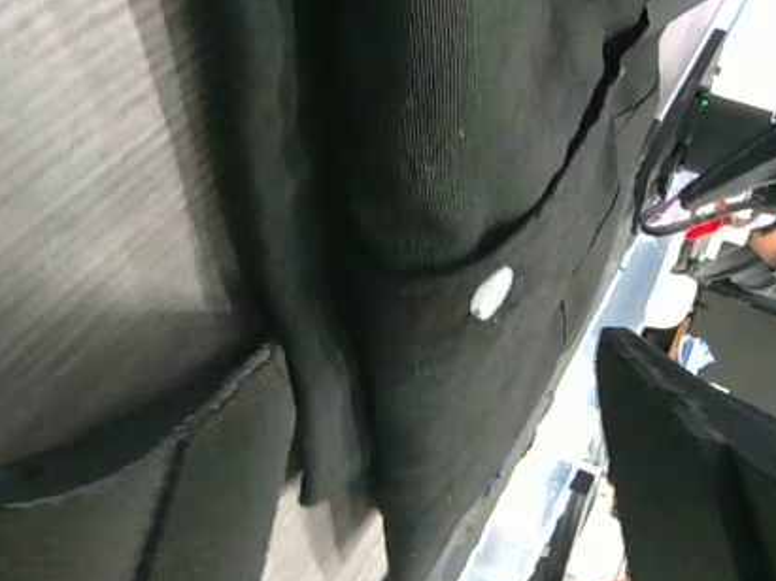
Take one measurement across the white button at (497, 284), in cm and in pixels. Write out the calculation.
Real span ≈ 1.1 cm
Edge pixels: (476, 316), (509, 267)
Apparent span = √((509 − 476)² + (316 − 267)²) = 59 px
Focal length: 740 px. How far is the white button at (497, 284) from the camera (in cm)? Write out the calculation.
Distance = focal length × real span / apparent span = 740 × 1.1 / 59 = 13.8 cm
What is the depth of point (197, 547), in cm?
9.0
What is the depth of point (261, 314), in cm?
13.6
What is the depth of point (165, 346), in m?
0.116
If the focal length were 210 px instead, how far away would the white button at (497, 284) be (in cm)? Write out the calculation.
Distance = focal length × real span / apparent span = 210 × 1.1 / 59 = 3.9 cm
